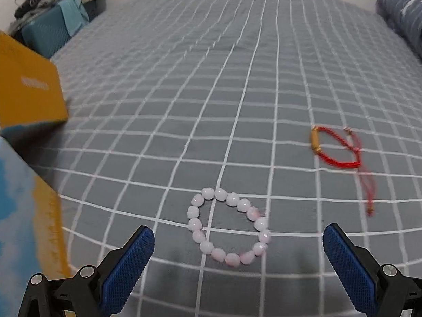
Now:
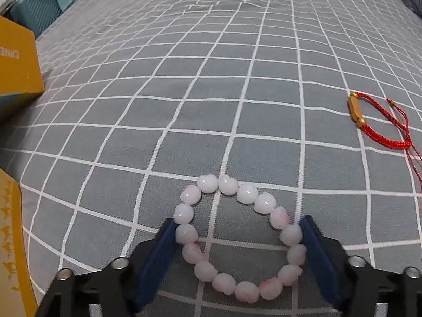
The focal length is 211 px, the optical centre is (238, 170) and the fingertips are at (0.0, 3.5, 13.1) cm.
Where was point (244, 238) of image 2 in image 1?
[231, 227]
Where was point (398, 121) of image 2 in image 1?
[352, 146]
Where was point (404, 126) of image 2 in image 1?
[357, 149]
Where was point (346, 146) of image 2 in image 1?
[305, 168]
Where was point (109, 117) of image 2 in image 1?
[135, 148]
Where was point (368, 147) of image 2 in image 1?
[321, 168]
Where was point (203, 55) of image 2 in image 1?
[203, 99]
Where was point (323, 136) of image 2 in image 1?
[287, 162]
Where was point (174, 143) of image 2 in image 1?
[185, 168]
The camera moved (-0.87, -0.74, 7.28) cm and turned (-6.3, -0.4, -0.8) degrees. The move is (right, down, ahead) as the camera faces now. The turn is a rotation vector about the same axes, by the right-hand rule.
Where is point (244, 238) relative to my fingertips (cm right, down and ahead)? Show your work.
Same point in image 1: (231, 227)
Lens distortion: small
Without the rotation = (231, 227) rotated by (6.3, 0.4, 0.8) degrees = (232, 203)
Parallax in y = 203 - 238 = -35 px
Pixels from centre = 203 - 170 = 33 px
Depth = (focal length * move down - pixels from centre * move ahead) / parallax = (211 * (-0.74) - 33 * 7.28) / (-35) = (-156.14 - 240.24) / (-35) = -396.38 / (-35) = 11.3 cm
Right of the camera: about 0.4 cm
Down from the camera: about 3.8 cm
From the fingertips = (right, down, depth) - fingertips = (0.4, 3.8, 11.3) - (0.0, 3.5, 13.1) = (0.4, 0.3, -1.8) cm
If I closed now, would that point be between the fingertips? yes
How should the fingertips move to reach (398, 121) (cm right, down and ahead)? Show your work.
Same point in image 1: (352, 146)
Lens distortion: too large to triangulate
Depth: about 15.2 cm
Right of the camera: about 15.2 cm
Down from the camera: about -4.6 cm
From the fingertips = (right, down, depth) - fingertips = (15.2, -4.6, 15.2) - (0.0, 3.5, 13.1) = (15.2, -8.1, 2.1) cm
If I closed now, would that point be between the fingertips? no
